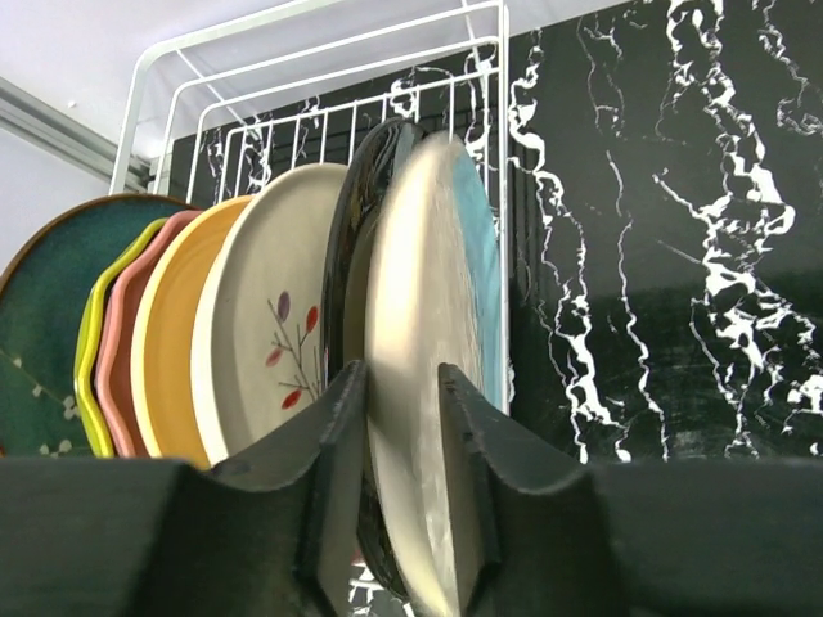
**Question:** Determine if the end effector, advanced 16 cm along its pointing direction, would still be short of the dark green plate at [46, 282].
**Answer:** no

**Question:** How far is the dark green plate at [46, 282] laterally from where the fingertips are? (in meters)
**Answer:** Maybe 0.191 m to the left.

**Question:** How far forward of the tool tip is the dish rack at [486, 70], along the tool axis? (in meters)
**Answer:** Estimated 0.351 m.

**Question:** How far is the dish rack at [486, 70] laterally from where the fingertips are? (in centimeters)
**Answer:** Looks like 6.2 cm to the right.

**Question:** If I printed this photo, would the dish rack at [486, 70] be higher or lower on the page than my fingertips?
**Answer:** In the photo, the dish rack at [486, 70] appears higher than the fingertips.

